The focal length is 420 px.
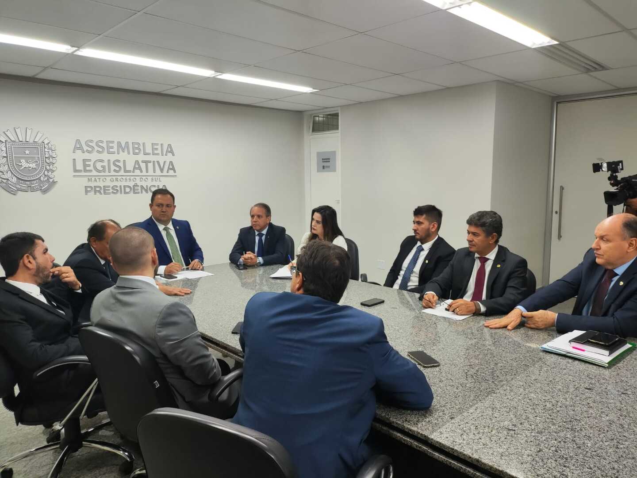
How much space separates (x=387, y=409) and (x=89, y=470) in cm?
186

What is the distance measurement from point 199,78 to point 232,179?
1.88m

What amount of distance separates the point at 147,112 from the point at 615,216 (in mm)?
4938

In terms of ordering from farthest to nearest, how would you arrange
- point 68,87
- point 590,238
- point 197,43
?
point 590,238
point 68,87
point 197,43

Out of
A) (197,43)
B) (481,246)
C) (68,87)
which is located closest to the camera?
(481,246)

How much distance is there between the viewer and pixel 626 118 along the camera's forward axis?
5008 mm

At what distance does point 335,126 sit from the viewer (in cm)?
658

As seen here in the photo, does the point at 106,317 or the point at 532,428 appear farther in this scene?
the point at 106,317

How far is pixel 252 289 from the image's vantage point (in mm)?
3053

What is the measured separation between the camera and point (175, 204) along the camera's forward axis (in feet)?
17.6

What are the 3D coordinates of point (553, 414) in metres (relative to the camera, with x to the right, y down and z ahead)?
(0.74, 0.55, 1.32)

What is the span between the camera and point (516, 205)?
17.0 ft

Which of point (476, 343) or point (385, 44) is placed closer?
point (476, 343)

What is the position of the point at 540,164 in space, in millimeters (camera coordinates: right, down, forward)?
(2950, -986, 5555)

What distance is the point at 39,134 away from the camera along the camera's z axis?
14.3ft

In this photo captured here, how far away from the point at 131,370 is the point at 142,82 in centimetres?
387

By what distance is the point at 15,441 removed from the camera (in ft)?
8.29

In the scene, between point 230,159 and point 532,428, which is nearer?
point 532,428

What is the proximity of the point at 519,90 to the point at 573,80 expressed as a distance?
0.56 metres

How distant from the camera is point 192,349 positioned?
1736mm

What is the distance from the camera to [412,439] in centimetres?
130

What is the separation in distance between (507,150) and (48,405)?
193 inches

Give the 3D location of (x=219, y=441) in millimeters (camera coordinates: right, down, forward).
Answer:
(-221, 452, 933)
